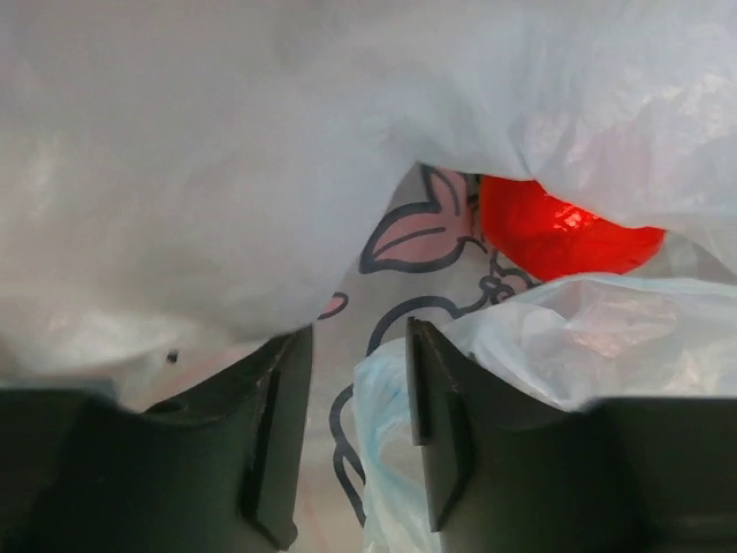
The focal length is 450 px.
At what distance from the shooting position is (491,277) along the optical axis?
0.751ft

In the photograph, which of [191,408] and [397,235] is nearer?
[191,408]

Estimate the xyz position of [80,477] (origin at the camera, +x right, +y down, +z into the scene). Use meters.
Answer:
(-0.023, 0.016, 0.036)

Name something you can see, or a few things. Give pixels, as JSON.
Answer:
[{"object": "red fruit", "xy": [564, 230]}]

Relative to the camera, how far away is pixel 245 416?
7.2 centimetres

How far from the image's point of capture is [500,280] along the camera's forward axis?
229mm

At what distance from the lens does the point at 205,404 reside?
77 mm

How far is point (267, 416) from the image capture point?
3.28 inches

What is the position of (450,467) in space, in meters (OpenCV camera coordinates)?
(0.014, 0.034, 0.080)

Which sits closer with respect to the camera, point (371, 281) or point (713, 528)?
point (713, 528)

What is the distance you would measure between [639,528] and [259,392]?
0.07 metres

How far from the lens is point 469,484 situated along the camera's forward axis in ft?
0.22

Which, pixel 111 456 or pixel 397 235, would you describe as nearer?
pixel 111 456

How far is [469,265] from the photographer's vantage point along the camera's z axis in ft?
0.75

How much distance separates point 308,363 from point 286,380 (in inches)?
1.31

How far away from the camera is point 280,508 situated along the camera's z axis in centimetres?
9.7

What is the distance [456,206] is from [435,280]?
3.8 cm
